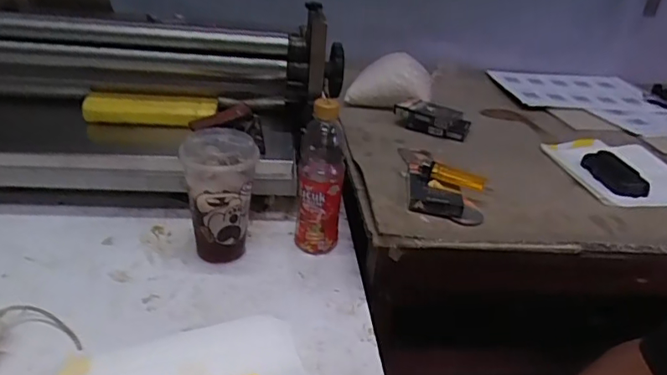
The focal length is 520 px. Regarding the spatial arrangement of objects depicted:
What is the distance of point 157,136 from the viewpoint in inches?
29.13

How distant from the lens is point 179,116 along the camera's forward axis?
29.51 inches

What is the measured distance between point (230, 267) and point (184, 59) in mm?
304

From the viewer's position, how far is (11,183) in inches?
27.17

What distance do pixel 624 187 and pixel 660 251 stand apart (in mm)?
152

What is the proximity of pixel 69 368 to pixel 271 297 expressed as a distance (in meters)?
0.217

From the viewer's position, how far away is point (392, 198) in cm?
62.5

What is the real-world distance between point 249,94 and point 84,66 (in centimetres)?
22.9

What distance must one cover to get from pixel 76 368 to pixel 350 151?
1.518 ft

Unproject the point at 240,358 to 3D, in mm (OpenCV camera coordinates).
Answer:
(-85, 157, 481)

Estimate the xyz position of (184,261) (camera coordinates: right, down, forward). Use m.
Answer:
(-0.183, 0.091, 0.646)

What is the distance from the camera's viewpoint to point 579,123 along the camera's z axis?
1002mm

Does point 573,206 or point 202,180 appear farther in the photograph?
point 573,206

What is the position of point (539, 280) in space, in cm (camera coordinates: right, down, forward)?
(24.7, 11.2, 63.1)

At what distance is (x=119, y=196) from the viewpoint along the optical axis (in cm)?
74.7

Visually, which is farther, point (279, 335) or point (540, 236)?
point (540, 236)

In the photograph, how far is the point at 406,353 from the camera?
1.077 meters

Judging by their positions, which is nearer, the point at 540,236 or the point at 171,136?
the point at 540,236

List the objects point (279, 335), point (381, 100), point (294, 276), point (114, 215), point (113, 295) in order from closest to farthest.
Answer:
point (279, 335) → point (113, 295) → point (294, 276) → point (114, 215) → point (381, 100)

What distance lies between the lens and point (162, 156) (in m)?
0.673

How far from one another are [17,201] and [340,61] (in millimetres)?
501

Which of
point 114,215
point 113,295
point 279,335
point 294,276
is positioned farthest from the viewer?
point 114,215

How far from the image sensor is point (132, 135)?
0.741 m
